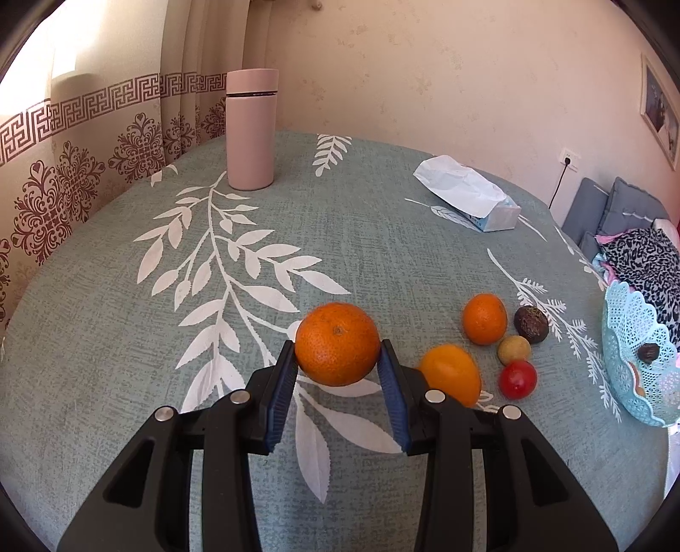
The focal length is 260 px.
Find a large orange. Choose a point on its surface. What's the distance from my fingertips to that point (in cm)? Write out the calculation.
Where the fingertips would meet: at (336, 349), depth: about 13.1 cm
Large orange: at (336, 338), depth: about 10.3 cm
Ahead = object depth - fingertip depth = 10.3 - 13.1 = -2.8 cm
Right of the fingertips: about 0.0 cm
Down from the fingertips: about -1.2 cm
Total distance = sqrt(ahead^2 + right^2 + down^2) = sqrt((-2.8)^2 + 0.0^2 + (-1.2)^2) = 3.0 cm
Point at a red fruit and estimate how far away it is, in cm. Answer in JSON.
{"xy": [518, 378], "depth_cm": 13.7}
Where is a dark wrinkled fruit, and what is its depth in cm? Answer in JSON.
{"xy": [530, 321], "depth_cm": 17.9}
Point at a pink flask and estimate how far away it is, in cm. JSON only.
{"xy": [251, 88], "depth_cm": 22.3}
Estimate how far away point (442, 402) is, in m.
0.07
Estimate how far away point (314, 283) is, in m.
0.20
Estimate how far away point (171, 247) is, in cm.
20.4
